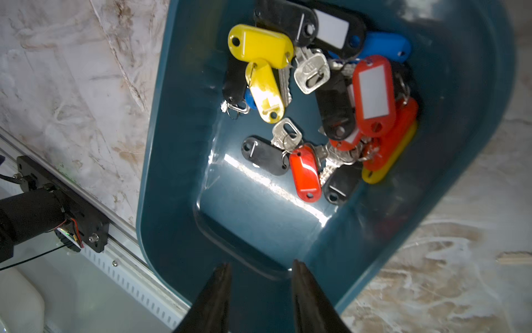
Query: If a torch held at the camera lights two identical objects, which ends up lit more strongly, the red-tagged key @ (372,75) or the black-tagged key @ (259,153)?
Result: The red-tagged key
Query: A point one quarter of the way from the red-tagged key @ (372,75) toward the black-tagged key @ (259,153) lies on which side of the red-tagged key @ (372,75), right or left?
Result: Left
Query: If the red-tagged key @ (372,75) and the black-tagged key @ (259,153) swapped places, would the red-tagged key @ (372,75) look smaller to the camera afterward?
Result: Yes
Query: If the image were rotated 180 degrees, which side of the red-tagged key @ (372,75) would the yellow tag @ (253,43) be on, right or left?
Result: Right
